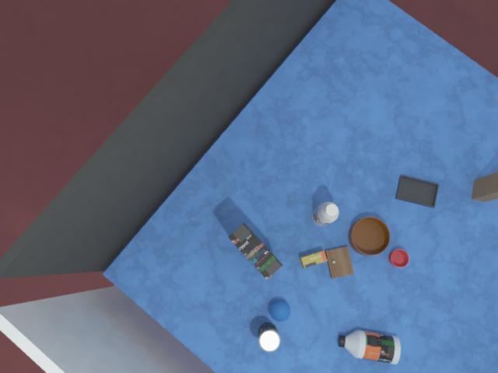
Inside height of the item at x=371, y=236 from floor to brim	0.044 m
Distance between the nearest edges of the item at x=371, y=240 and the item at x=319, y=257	0.081 m
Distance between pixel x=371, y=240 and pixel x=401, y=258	0.095 m
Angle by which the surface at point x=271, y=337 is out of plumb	90°
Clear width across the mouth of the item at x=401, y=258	0.046 m
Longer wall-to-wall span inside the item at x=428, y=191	0.102 m
